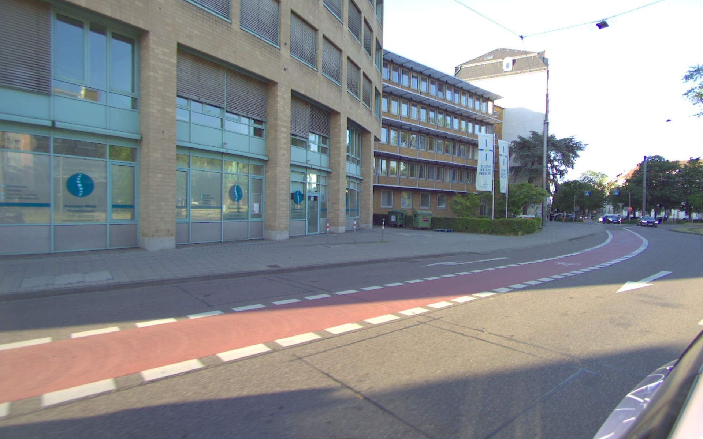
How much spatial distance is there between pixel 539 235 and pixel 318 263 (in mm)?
19681

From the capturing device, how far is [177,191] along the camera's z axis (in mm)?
13180

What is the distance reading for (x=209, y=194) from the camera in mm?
14145

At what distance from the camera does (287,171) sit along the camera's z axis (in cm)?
1666

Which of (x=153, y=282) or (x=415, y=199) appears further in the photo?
(x=415, y=199)

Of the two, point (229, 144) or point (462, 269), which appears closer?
point (462, 269)

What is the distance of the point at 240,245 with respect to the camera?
13.7 metres

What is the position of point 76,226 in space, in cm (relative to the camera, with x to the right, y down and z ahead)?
(-804, 33, 1082)

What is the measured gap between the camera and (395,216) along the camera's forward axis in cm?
2965

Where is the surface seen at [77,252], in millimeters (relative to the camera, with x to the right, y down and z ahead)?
(-7940, 1059, 10697)

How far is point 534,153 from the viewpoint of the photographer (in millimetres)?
41581

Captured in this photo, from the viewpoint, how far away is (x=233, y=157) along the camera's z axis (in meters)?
15.1

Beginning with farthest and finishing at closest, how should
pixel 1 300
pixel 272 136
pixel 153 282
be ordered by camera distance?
1. pixel 272 136
2. pixel 153 282
3. pixel 1 300

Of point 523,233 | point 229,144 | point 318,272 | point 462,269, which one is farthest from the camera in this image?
point 523,233

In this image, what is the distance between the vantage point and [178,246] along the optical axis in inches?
504

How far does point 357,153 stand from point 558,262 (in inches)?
649

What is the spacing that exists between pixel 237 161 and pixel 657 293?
1451cm

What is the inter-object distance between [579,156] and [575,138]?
3741 millimetres

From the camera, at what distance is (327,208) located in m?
21.2

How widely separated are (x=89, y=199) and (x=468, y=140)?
137 feet

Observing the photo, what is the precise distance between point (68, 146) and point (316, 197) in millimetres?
11565

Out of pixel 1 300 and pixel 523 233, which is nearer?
pixel 1 300

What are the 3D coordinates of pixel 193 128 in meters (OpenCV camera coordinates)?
(-5.72, -3.12, 13.57)
